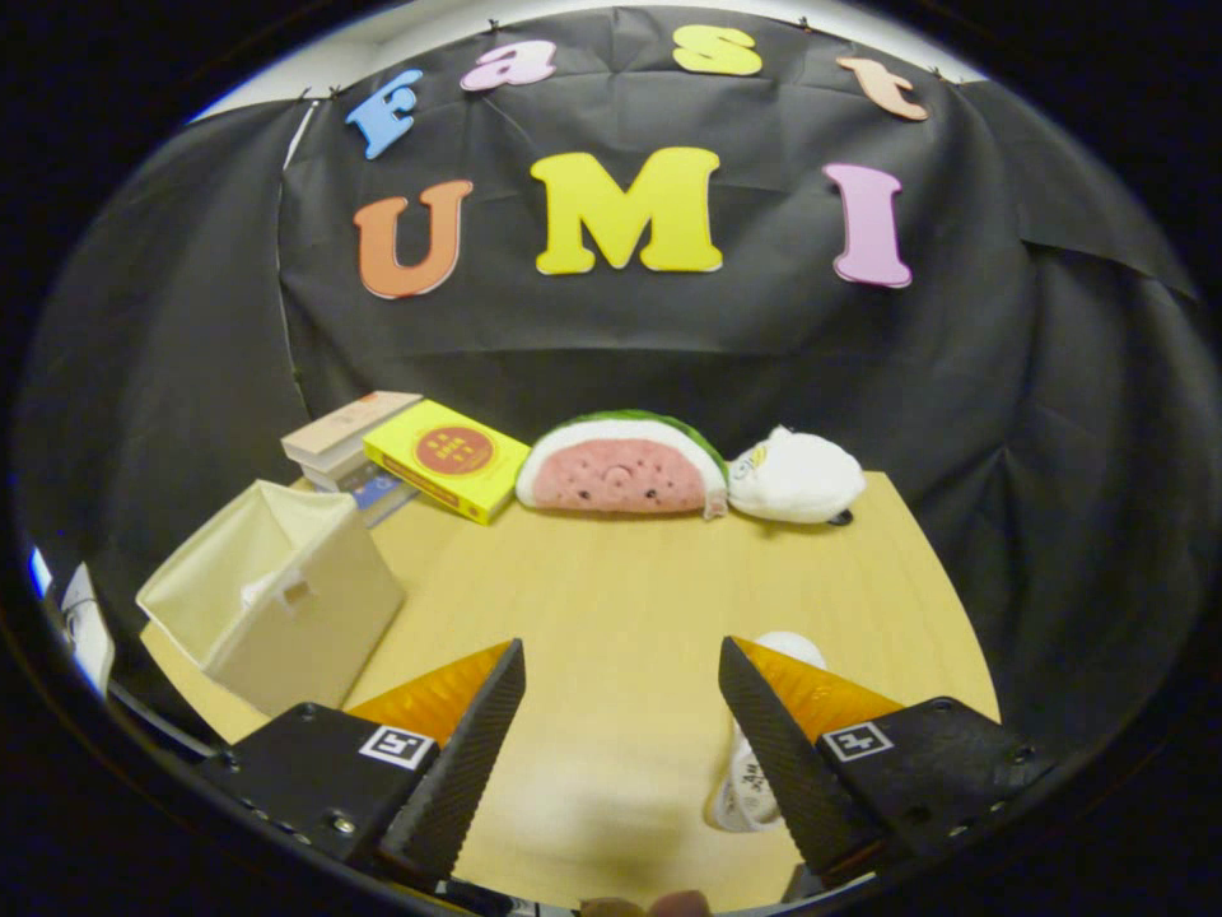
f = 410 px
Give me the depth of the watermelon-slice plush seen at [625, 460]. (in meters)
0.517 meters
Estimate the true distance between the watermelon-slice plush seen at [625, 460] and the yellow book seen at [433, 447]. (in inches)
12.4 inches
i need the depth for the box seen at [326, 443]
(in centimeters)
53.8 centimeters
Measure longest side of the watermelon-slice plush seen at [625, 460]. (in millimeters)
261 millimeters
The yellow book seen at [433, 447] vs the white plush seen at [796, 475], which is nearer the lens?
the white plush
